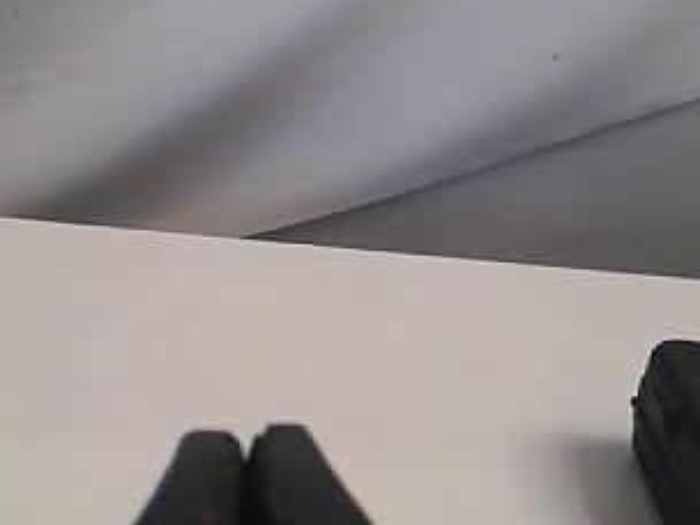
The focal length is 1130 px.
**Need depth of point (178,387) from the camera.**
54.3 centimetres

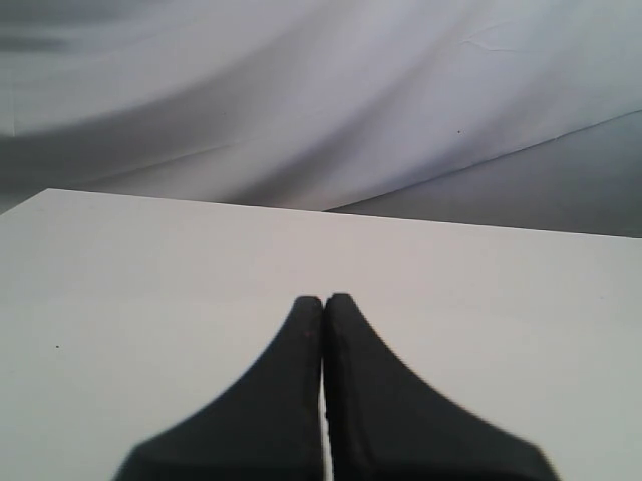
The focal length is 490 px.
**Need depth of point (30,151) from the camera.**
98.0 centimetres

